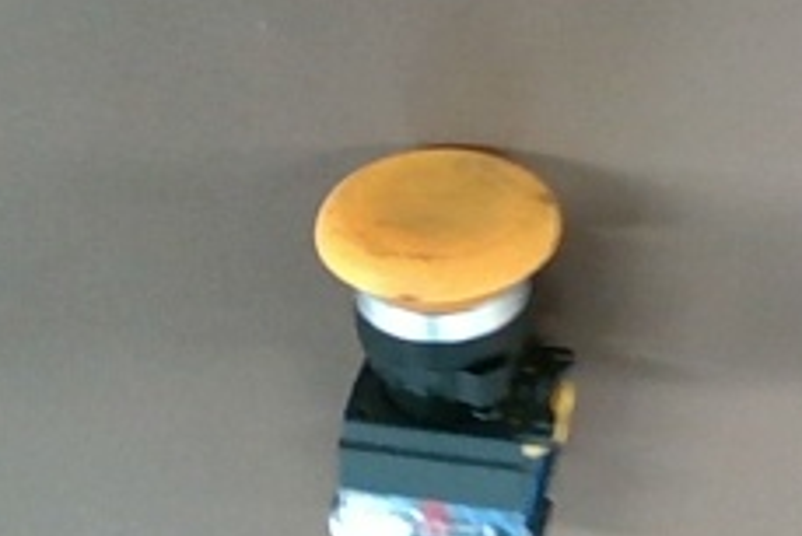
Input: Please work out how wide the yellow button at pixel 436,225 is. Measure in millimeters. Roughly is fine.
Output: I'd put it at 38 millimetres.
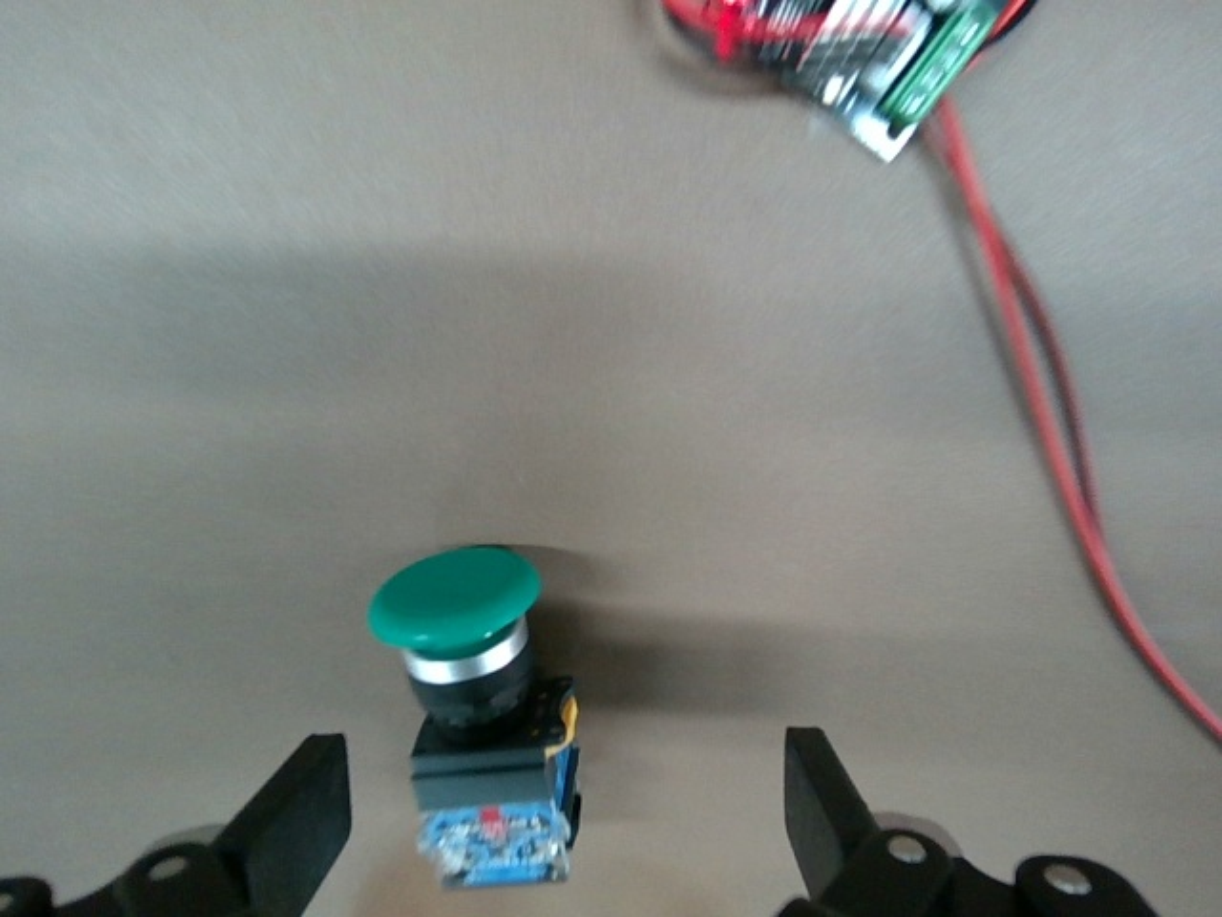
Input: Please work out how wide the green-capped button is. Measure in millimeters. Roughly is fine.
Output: I'd put it at 38 millimetres.
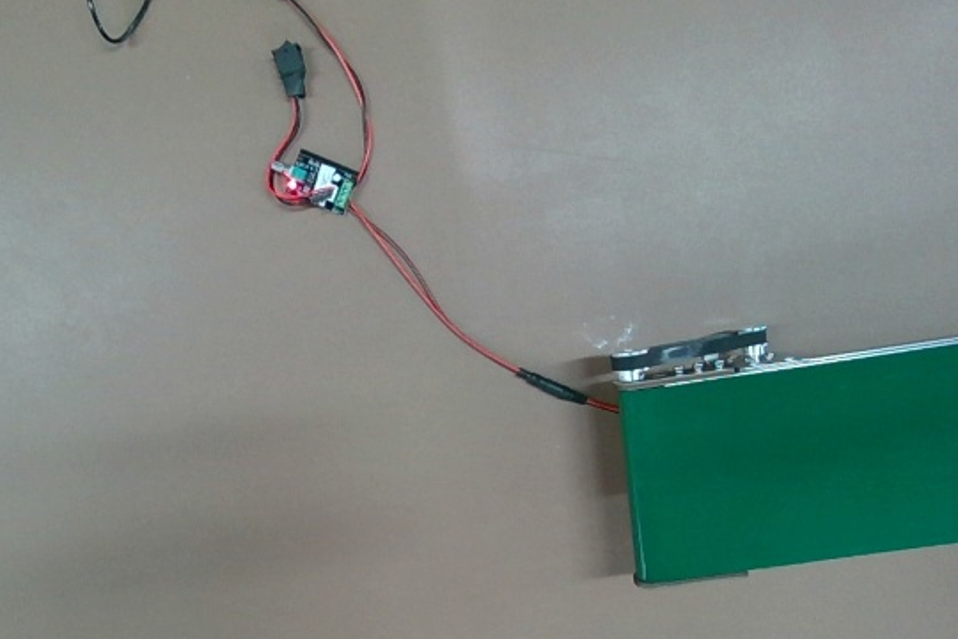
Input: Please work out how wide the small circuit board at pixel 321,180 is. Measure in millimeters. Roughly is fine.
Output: I'd put it at 34 millimetres.
